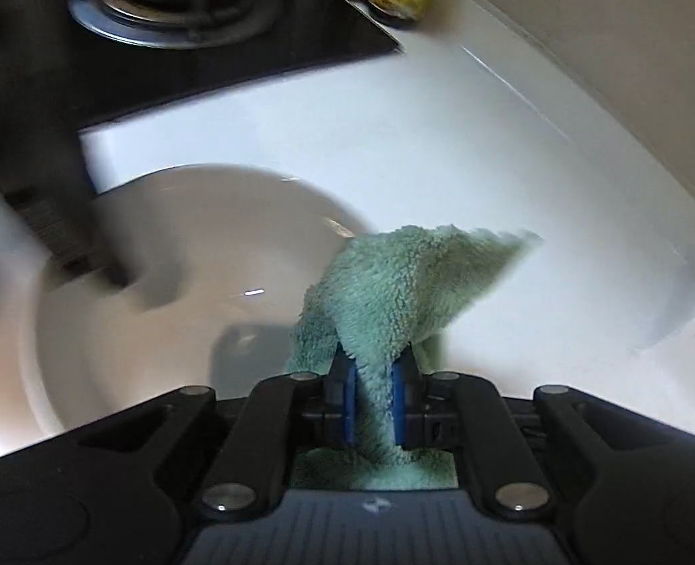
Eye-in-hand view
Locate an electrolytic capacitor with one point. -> I don't see the electrolytic capacitor anywhere in the frame.
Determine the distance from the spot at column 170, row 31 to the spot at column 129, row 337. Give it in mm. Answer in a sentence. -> Measured in 3D, the distance from the spot at column 170, row 31 to the spot at column 129, row 337 is 274 millimetres.
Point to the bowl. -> column 176, row 269
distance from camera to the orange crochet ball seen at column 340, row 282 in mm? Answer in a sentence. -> I'd need a view that shows the orange crochet ball, and this one doesn't.
